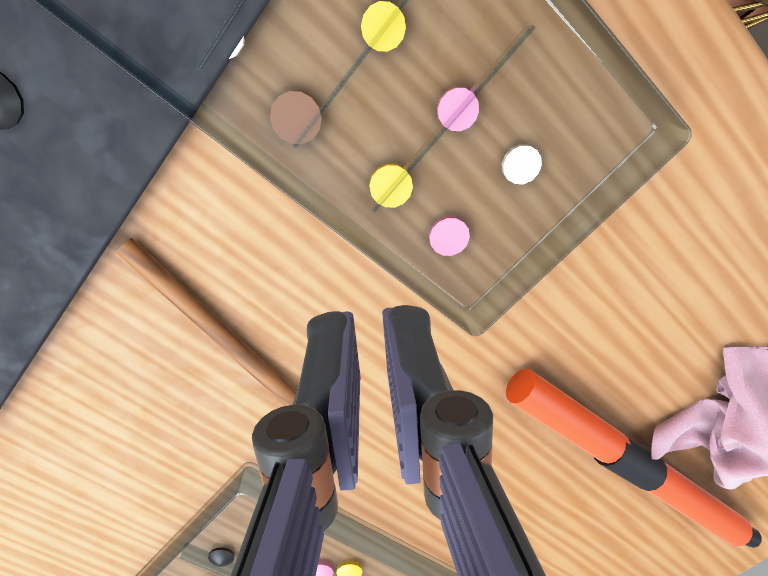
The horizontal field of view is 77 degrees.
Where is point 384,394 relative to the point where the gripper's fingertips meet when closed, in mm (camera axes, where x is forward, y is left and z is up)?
(440, -4, -103)

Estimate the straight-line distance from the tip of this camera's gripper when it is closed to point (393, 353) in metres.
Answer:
0.02

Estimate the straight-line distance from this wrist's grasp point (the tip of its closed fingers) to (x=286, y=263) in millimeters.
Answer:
373

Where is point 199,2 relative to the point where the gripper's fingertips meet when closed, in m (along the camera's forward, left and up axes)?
(0.238, 0.139, 0.243)

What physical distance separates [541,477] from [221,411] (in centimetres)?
42.7

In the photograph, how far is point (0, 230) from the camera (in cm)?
44.3

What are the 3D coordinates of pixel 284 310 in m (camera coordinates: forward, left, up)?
(0.516, 0.106, -0.024)

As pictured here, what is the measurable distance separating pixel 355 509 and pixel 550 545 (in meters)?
0.30

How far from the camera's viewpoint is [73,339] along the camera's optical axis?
51.7 cm

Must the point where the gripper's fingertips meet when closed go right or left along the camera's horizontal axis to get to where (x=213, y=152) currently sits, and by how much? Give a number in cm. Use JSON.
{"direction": "left", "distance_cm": 15.1}

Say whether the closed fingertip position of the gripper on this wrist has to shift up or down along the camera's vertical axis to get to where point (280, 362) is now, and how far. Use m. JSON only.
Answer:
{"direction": "down", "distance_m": 0.061}

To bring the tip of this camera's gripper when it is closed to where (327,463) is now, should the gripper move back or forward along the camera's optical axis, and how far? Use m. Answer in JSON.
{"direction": "back", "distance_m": 0.033}

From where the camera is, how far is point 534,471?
0.65m

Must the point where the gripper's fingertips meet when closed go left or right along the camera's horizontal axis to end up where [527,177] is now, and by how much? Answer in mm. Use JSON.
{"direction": "right", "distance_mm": 138}

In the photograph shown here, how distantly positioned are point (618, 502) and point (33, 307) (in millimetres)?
764

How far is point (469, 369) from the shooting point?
0.56 metres

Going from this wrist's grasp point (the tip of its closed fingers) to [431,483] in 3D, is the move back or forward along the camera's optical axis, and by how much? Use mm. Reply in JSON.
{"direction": "back", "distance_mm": 32}

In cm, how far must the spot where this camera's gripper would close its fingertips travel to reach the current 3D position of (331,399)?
2.9

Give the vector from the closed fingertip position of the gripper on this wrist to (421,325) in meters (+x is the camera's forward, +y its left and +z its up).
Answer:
(-0.003, -0.013, 0.013)

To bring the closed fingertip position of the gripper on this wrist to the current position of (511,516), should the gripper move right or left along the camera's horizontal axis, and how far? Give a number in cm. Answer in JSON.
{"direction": "right", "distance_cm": 2.6}
